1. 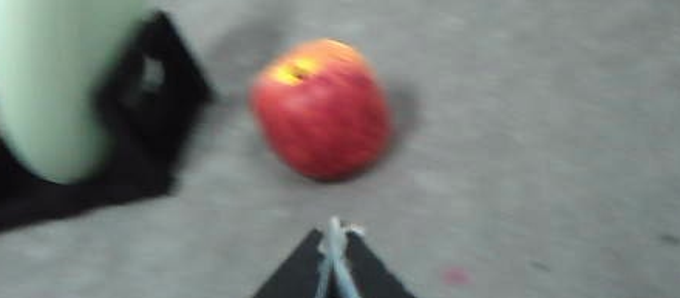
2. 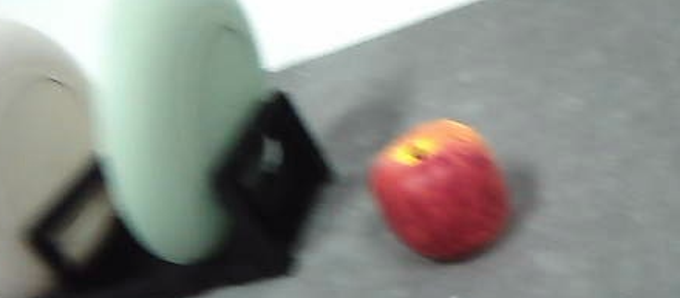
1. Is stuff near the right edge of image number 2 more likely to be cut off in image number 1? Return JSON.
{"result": "no"}
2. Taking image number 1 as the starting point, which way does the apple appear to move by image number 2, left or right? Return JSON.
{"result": "right"}
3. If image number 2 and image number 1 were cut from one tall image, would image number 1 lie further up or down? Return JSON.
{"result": "down"}
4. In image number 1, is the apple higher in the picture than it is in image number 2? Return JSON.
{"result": "yes"}
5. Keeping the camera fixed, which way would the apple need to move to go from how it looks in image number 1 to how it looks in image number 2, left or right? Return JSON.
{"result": "right"}
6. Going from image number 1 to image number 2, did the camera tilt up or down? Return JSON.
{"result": "up"}
